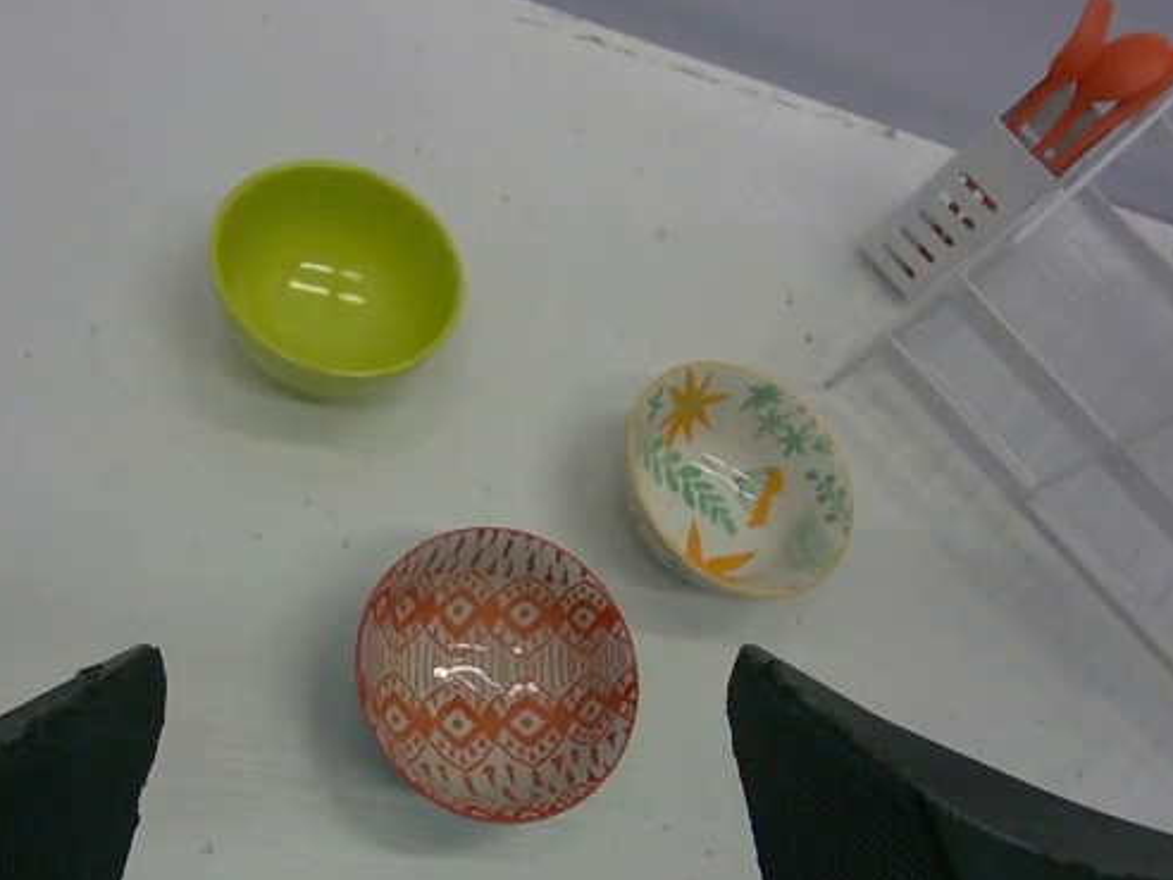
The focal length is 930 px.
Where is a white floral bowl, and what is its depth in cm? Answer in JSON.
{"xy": [740, 475], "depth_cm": 48.4}
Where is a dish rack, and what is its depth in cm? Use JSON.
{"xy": [1062, 335], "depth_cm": 63.0}
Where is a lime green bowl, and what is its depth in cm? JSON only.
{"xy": [337, 273], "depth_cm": 44.0}
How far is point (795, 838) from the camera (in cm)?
11.8
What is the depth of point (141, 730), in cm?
14.0
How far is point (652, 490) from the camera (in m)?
0.469
